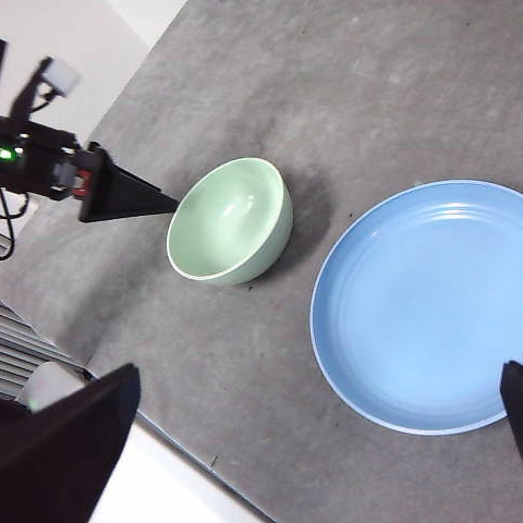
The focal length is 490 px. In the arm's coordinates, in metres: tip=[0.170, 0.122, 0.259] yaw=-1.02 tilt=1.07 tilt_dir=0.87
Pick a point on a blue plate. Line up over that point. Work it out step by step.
Blue plate: at (448, 304)
Where the gripper would land: (521, 512)
Error right in the image: about -0.019 m
Error up in the image: about 0.139 m
Image right, in the arm's axes = (cos(yaw), sin(yaw)) = (cos(-1.02), sin(-1.02)) = (0.523, -0.852)
Image up, in the arm's axes = (-sin(yaw), cos(yaw)) = (0.852, 0.523)
Move = error right * image right + error up * image up = -0.019 * (0.523, -0.852) + 0.139 * (0.852, 0.523) = (0.108, 0.089) m
Target = tip + move = (0.170, 0.122) + (0.108, 0.089) = (0.278, 0.211) m
Distance to move = sqrt(0.108^2 + 0.089^2) = 0.140 m
Already lined up (within 0.02 m)? 0.140 >= 0.02, so no
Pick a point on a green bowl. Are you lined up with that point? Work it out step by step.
Green bowl: at (231, 218)
Where the gripper would land: (521, 512)
Error right in the image: about -0.232 m
Error up in the image: about 0.299 m
Image right, in the arm's axes = (cos(yaw), sin(yaw)) = (cos(-1.02), sin(-1.02)) = (0.523, -0.852)
Image up, in the arm's axes = (-sin(yaw), cos(yaw)) = (0.852, 0.523)
Move = error right * image right + error up * image up = -0.232 * (0.523, -0.852) + 0.299 * (0.852, 0.523) = (0.133, 0.354) m
Target = tip + move = (0.170, 0.122) + (0.133, 0.354) = (0.303, 0.476) m
Distance to move = sqrt(0.133^2 + 0.354^2) = 0.378 m
Lined up (within 0.02 m)? 0.378 >= 0.02, so no
